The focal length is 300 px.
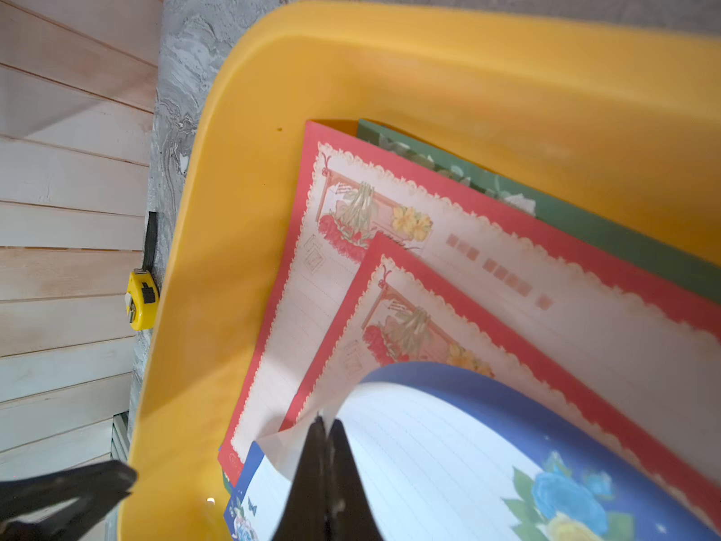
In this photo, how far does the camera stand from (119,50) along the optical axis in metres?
0.329

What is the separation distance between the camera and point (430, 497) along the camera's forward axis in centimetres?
13.0

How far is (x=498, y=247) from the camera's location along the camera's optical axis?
0.114 metres

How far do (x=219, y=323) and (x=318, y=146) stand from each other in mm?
106

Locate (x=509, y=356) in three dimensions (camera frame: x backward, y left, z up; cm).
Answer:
(-11.6, -5.3, -2.9)

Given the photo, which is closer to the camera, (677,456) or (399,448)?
(677,456)

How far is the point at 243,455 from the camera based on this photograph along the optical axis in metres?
0.213

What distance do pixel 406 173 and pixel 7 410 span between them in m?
0.579

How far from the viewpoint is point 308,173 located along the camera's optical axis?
0.486 ft

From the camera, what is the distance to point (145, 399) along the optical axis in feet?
0.518

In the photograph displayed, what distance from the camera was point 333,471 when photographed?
0.235 ft

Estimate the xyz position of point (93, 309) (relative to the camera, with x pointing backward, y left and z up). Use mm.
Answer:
(-395, 384, -53)

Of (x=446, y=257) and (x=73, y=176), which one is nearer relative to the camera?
(x=446, y=257)

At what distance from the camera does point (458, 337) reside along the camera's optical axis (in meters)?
0.126

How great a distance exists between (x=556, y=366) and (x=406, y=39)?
10.2cm

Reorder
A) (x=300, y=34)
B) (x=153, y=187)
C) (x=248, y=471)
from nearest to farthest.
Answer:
(x=300, y=34), (x=248, y=471), (x=153, y=187)

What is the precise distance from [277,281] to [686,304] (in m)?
0.164

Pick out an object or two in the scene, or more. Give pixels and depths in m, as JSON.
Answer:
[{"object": "blue sheet", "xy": [427, 458], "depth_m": 0.128}]
